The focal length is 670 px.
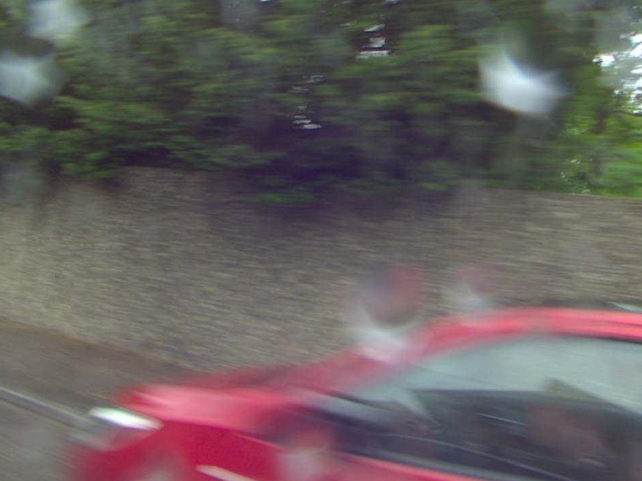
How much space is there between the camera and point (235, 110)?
608 cm

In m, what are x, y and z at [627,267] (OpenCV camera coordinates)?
(2.45, 0.20, 5.37)

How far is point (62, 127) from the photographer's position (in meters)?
9.27

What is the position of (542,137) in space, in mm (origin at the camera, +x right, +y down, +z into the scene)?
(2176, -974, 6602)

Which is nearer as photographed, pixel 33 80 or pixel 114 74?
pixel 114 74

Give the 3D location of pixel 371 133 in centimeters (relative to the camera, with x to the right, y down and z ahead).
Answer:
(40, -82, 537)

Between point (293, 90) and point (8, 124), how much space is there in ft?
17.7

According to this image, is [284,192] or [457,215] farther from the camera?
[284,192]

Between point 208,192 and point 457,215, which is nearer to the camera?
point 457,215

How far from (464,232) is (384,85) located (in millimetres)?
1695

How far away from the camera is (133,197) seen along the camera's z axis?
329 inches

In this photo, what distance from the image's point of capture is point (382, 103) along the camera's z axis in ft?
16.1

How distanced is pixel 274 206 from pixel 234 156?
2.00 feet

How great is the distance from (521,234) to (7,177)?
719cm

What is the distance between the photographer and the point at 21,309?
913cm

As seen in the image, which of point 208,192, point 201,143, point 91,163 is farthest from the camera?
point 91,163

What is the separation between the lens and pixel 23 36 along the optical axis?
7892 millimetres

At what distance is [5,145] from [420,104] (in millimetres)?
5700

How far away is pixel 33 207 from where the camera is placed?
9.28 m

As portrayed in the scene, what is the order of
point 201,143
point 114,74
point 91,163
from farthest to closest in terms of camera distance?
point 91,163
point 201,143
point 114,74

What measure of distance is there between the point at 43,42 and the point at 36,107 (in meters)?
1.38

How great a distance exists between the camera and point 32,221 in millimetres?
9265

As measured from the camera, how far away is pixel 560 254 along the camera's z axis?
5661mm
